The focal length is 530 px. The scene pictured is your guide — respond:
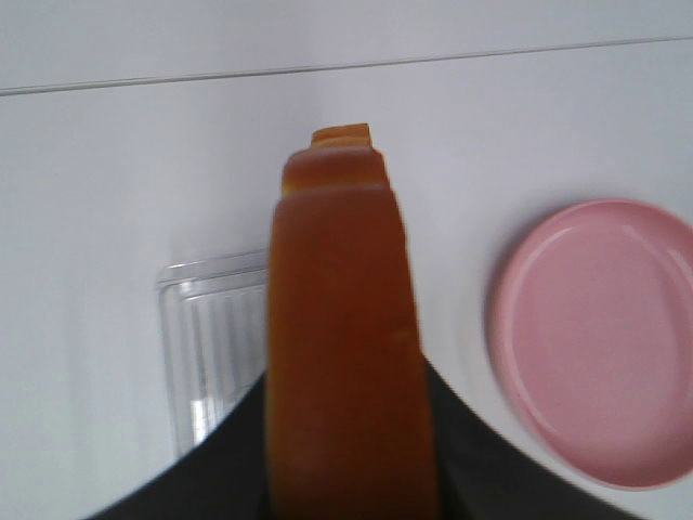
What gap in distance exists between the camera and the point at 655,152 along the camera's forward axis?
1.476 ft

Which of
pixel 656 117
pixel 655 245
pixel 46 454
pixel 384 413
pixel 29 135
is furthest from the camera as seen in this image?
pixel 656 117

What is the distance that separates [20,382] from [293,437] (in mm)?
349

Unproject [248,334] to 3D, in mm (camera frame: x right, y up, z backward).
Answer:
(-67, -68, -372)

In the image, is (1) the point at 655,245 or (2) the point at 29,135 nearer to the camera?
(2) the point at 29,135

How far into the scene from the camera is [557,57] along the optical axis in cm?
45.0

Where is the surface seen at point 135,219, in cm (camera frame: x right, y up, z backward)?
(-14.4, 1.2, -37.2)

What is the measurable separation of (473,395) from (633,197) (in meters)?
0.211

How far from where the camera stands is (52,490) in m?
0.333

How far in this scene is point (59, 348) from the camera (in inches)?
13.72

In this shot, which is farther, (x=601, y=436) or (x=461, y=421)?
(x=601, y=436)

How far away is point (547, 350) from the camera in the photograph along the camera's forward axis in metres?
0.398

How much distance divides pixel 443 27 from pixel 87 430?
39.3cm

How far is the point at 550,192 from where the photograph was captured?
1.406ft

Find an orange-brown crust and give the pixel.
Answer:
(341, 326)

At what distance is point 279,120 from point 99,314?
7.29 inches

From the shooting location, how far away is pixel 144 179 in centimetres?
37.8

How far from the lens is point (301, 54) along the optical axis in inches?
16.30
